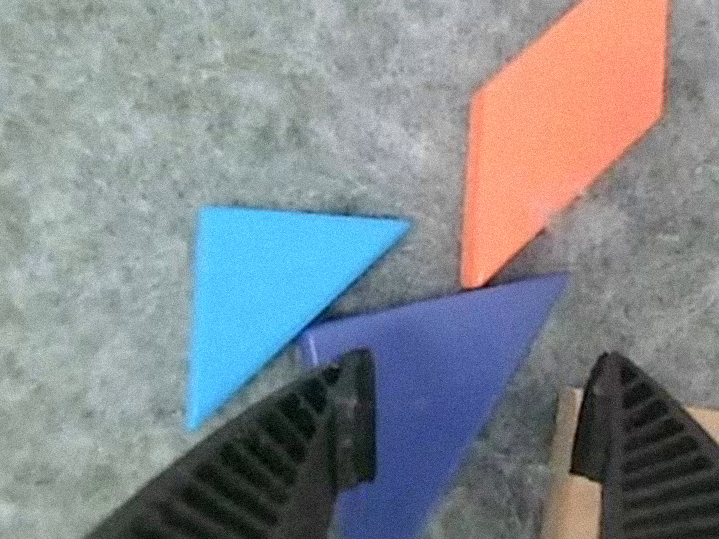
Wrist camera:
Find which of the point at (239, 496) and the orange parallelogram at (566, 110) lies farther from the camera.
The orange parallelogram at (566, 110).
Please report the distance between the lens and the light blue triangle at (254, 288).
138 mm.
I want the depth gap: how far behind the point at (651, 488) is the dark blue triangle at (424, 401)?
45 mm.
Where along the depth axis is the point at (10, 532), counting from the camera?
138 mm.
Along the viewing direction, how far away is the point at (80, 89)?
141 mm.
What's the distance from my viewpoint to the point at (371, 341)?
142 mm.
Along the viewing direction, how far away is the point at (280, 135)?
147 mm.
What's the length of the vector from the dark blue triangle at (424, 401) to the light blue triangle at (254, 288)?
34 mm.
